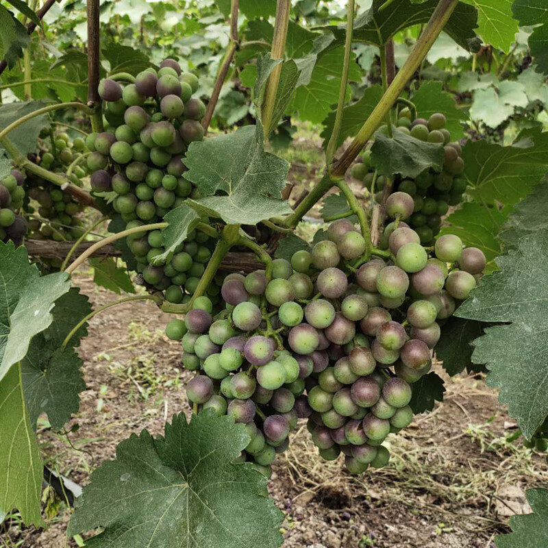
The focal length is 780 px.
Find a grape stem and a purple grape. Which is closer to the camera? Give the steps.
Grape stem: at (110, 240), depth ≈ 50.2 cm
Purple grape: at (415, 354), depth ≈ 43.0 cm
Comparison: 43.0 < 50.2
Closer: purple grape
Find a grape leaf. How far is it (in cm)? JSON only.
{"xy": [55, 364], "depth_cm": 54.1}
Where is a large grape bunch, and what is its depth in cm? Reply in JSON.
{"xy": [328, 340], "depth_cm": 45.1}
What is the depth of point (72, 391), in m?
0.538
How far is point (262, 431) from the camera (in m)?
0.453
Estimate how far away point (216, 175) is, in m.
0.459
